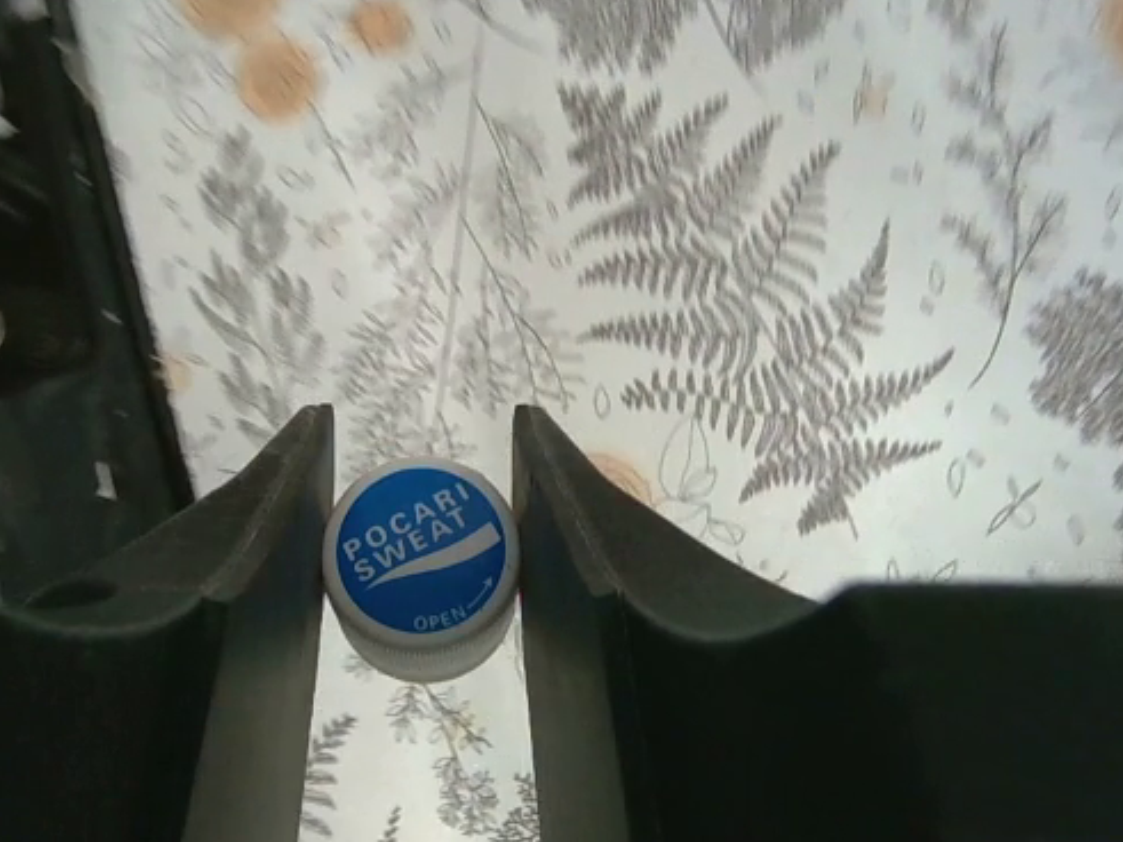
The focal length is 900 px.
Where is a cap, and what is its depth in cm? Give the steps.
Location: (419, 561)
Edge pixels: (420, 458), (420, 680)
Size in pixels = 680 - 458 = 222 px
True size ≈ 3.1 cm
Depth = focal length × true size / size in pixels = 900 × 3.1 / 222 = 12.6 cm
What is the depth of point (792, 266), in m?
0.28
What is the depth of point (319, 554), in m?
0.12
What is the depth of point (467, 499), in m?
0.13
